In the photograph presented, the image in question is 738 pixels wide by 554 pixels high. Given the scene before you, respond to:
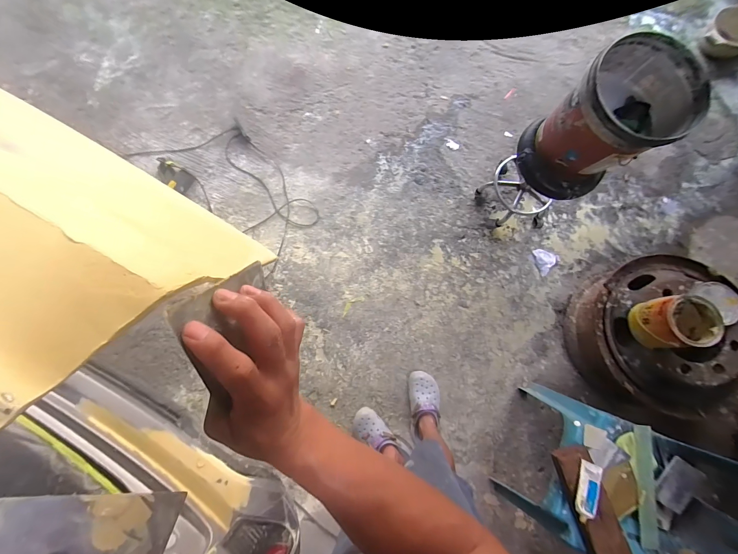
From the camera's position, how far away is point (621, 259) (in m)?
1.38

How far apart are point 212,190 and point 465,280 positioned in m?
1.30

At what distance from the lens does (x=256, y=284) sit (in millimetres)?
285

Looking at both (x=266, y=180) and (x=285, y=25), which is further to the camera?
(x=285, y=25)

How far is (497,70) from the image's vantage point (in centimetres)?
156.9

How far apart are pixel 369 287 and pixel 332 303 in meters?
0.18

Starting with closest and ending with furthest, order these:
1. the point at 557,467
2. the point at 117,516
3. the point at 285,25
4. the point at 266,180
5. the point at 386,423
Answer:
the point at 117,516 < the point at 557,467 < the point at 386,423 < the point at 266,180 < the point at 285,25

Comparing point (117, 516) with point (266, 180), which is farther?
point (266, 180)

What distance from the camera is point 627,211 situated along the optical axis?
4.408ft

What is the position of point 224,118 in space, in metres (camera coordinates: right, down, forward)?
(-0.720, -0.786, 1.558)

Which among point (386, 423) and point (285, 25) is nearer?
point (386, 423)

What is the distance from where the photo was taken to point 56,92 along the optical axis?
1706 millimetres

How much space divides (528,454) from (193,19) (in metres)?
2.70

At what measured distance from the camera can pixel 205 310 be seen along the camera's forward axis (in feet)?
0.74

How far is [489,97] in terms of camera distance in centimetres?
154.7

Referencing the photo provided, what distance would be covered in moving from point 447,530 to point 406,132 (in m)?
1.59

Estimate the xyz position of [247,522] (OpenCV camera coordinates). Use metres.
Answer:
(-0.268, 0.540, 0.690)

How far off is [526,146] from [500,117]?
608mm

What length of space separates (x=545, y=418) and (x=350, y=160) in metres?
1.43

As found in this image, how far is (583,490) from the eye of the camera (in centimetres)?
84.9

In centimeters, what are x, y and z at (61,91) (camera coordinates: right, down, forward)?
(-166.7, -100.1, 170.0)

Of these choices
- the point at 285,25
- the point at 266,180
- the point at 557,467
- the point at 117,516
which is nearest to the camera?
the point at 117,516

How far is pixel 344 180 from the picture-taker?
1520 millimetres
